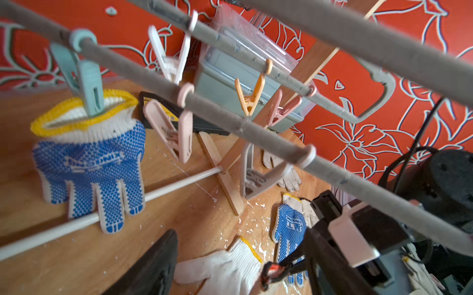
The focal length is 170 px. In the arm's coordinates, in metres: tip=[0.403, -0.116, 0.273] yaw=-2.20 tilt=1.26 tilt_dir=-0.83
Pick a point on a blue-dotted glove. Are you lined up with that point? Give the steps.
Blue-dotted glove: at (89, 163)
Spot straight below the gripper: (154, 279)
Gap right in the image ~ -0.119 m
Gap up in the image ~ 0.083 m
Image right, in the arm's axes = (cos(yaw), sin(yaw)) = (cos(-2.20), sin(-2.20)) = (-0.589, -0.808)
Image up, in the arm's axes = (-sin(yaw), cos(yaw)) = (0.808, -0.589)
Move = gap right * image right + gap up * image up = -0.119 * (-0.589, -0.808) + 0.083 * (0.808, -0.589) = (0.137, 0.047) m
New position = tip + move = (0.403, -0.116) + (0.137, 0.047) = (0.540, -0.069) m
Length of the move = sqrt(0.137**2 + 0.047**2) = 0.145 m
Lined up (within 0.02 m)? 0.145 >= 0.02, so no
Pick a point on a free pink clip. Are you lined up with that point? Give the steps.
Free pink clip: at (169, 130)
Spot straight below the gripper: (154, 279)
Gap right in the image ~ -0.055 m (as if seen from straight overhead; perspective puts the point's pixel right of the landing spot)
Gap up in the image ~ 0.074 m
Image right, in the arm's axes = (cos(yaw), sin(yaw)) = (cos(-2.20), sin(-2.20)) = (-0.589, -0.808)
Image up, in the arm's axes = (-sin(yaw), cos(yaw)) = (0.808, -0.589)
Move = gap right * image right + gap up * image up = -0.055 * (-0.589, -0.808) + 0.074 * (0.808, -0.589) = (0.092, 0.001) m
New position = tip + move = (0.403, -0.116) + (0.092, 0.001) = (0.495, -0.115) m
Length of the move = sqrt(0.092**2 + 0.001**2) = 0.092 m
Lined up (within 0.02 m)? 0.092 >= 0.02, so no
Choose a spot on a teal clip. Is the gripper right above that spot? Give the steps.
Teal clip: at (87, 86)
Spot straight below the gripper: (154, 279)
Gap right in the image ~ -0.120 m
Gap up in the image ~ 0.091 m
Image right, in the arm's axes = (cos(yaw), sin(yaw)) = (cos(-2.20), sin(-2.20)) = (-0.589, -0.808)
Image up, in the arm's axes = (-sin(yaw), cos(yaw)) = (0.808, -0.589)
Move = gap right * image right + gap up * image up = -0.120 * (-0.589, -0.808) + 0.091 * (0.808, -0.589) = (0.144, 0.043) m
New position = tip + move = (0.403, -0.116) + (0.144, 0.043) = (0.547, -0.073) m
Length of the move = sqrt(0.144**2 + 0.043**2) = 0.150 m
Lined up (within 0.02 m)? 0.150 >= 0.02, so no
